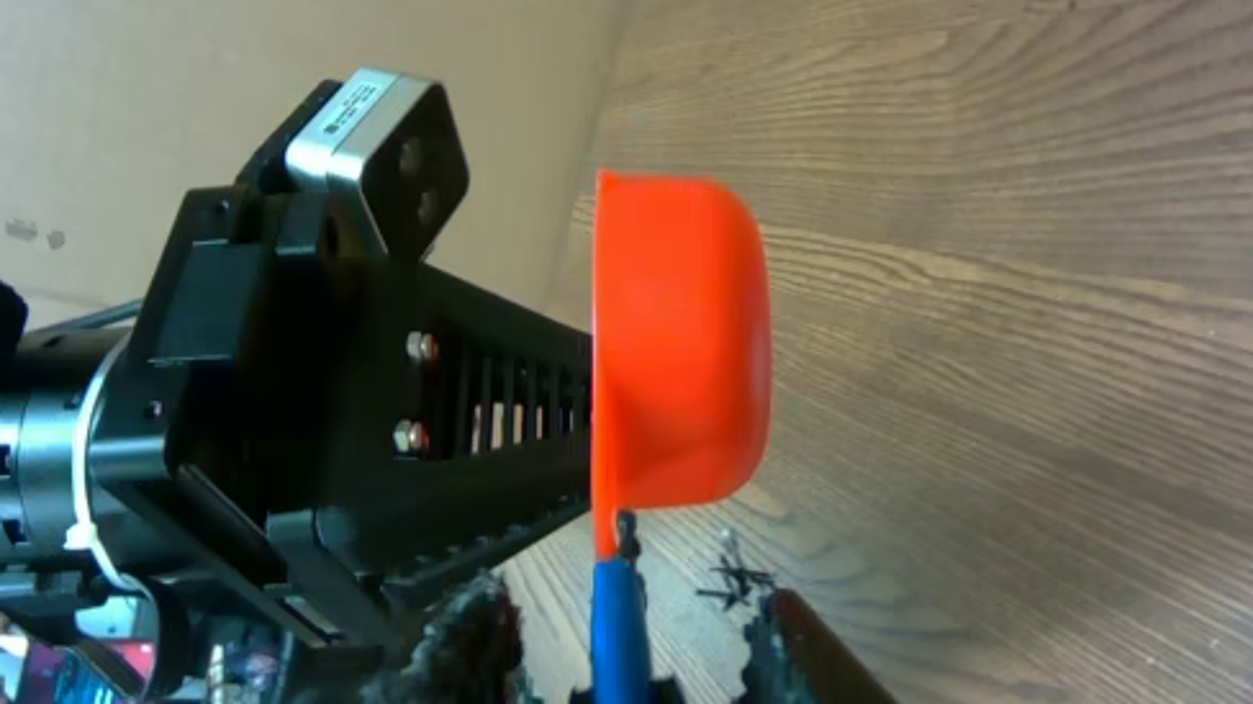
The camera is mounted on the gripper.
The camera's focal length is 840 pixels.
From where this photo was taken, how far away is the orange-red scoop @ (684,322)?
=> roughly 13.4 cm
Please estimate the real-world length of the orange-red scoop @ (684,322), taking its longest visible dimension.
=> roughly 5.6 cm
